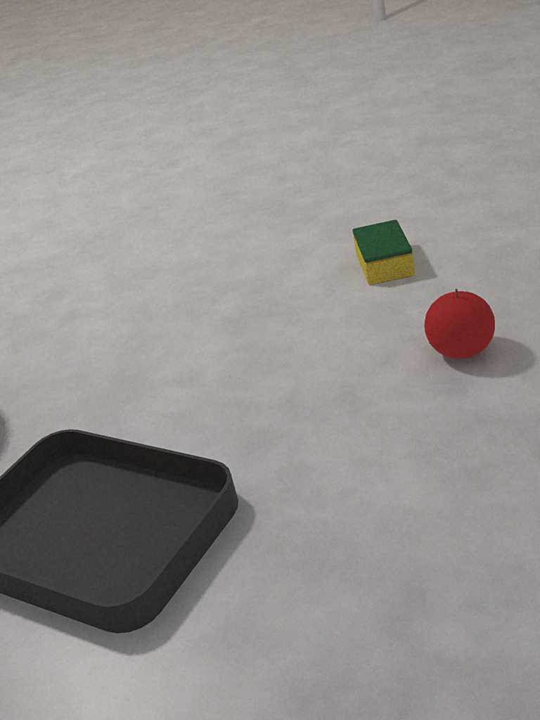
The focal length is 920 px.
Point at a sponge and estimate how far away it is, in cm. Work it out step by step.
Pixel: (383, 252)
Opposite edges: (357, 257), (410, 246)
Apparent size = sqrt((410 - 357)**2 + (257 - 246)**2) = 54 px
True size ~ 7.2 cm
Depth = focal length * true size / apparent size = 920 * 7.2 / 54 = 122.7 cm
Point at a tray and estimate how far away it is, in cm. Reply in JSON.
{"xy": [107, 526], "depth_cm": 88.0}
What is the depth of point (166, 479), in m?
0.922
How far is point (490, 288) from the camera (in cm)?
111.6
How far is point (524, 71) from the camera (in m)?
1.752
